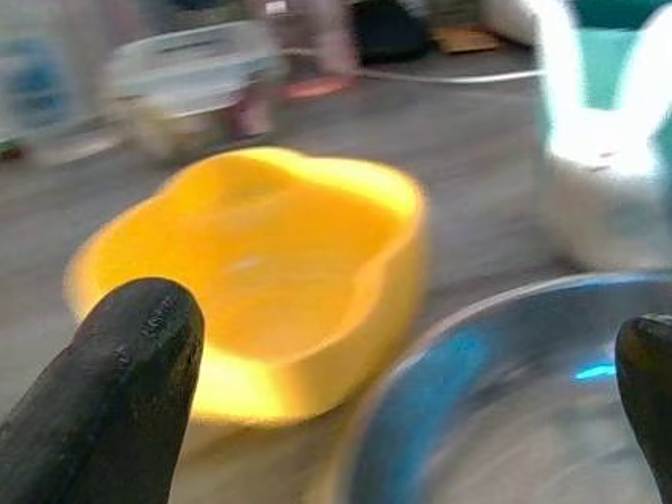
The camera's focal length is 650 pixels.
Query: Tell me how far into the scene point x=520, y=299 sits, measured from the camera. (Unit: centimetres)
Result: ~18.6 cm
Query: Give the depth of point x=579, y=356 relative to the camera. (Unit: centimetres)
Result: ~18.4 cm
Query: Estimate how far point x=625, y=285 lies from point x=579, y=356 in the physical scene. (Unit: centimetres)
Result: ~2.5 cm
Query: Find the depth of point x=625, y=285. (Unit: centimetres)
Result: ~18.4 cm
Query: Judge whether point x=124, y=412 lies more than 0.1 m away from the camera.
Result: no
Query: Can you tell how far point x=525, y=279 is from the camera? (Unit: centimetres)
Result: ~24.6 cm
